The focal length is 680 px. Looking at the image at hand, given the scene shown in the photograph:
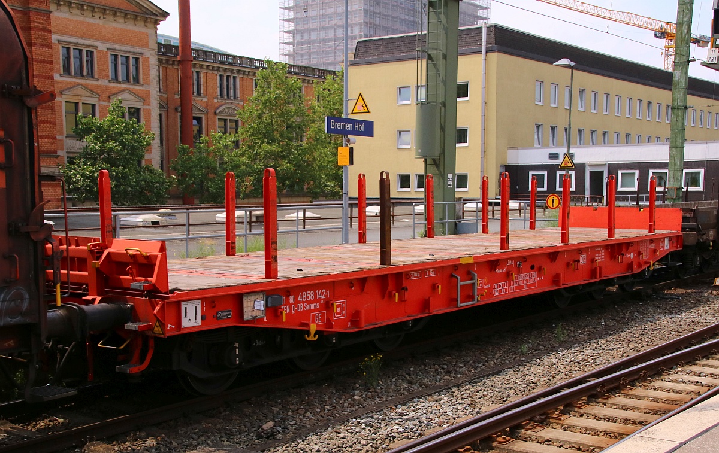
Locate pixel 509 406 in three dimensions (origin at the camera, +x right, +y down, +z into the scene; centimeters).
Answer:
(145, 173, 658)

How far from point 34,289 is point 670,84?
6664cm

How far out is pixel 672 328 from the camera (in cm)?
1083

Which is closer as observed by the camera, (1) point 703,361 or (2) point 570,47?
(1) point 703,361

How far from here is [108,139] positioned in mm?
40406

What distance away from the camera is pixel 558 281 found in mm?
10445

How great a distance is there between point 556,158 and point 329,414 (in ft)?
132

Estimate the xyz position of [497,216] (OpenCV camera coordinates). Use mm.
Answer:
(5552, -387, 27578)

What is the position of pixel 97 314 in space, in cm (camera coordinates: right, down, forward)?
(-210, 71, 548)

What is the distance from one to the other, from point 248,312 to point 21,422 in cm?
224

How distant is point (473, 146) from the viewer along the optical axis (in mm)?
45625

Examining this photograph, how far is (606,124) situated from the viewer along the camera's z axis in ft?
178

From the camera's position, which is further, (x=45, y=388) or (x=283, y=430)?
(x=283, y=430)

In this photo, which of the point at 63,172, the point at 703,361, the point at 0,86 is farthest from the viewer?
the point at 63,172

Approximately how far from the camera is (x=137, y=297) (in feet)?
18.5

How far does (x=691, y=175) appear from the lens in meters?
39.6

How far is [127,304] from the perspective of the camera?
18.6 ft

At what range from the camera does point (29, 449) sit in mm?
5191

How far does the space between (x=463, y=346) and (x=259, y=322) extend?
4073 mm

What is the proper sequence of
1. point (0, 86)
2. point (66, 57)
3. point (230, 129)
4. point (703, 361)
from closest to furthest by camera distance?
point (0, 86)
point (703, 361)
point (66, 57)
point (230, 129)

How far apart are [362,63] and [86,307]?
152ft

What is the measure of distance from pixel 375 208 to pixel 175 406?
33476 millimetres

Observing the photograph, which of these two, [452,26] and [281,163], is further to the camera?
[281,163]
